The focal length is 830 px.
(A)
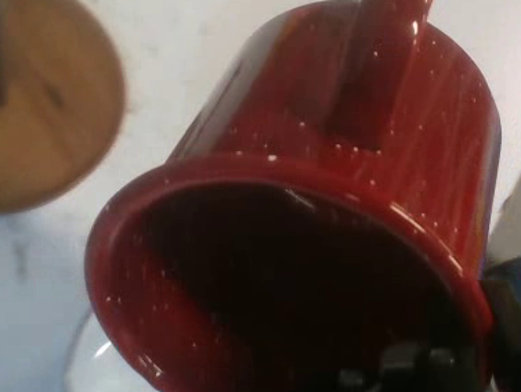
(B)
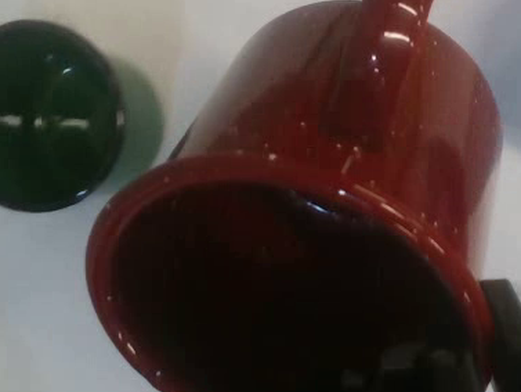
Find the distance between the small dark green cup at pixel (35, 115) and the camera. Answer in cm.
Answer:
44.4 centimetres
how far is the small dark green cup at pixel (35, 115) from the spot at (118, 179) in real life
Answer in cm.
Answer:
5.3 centimetres
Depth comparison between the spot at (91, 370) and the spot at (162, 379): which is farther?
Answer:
the spot at (91, 370)
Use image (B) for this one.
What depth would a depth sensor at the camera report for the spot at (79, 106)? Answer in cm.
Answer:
44.5 centimetres
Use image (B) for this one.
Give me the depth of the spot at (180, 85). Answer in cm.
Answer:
44.3 centimetres
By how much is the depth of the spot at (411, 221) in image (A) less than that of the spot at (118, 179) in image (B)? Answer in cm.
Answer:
30.0 centimetres
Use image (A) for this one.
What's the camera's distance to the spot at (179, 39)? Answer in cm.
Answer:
51.0 centimetres
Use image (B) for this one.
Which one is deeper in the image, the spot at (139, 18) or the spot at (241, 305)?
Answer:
the spot at (139, 18)
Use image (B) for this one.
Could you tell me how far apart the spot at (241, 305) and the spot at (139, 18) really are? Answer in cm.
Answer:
25.6 centimetres
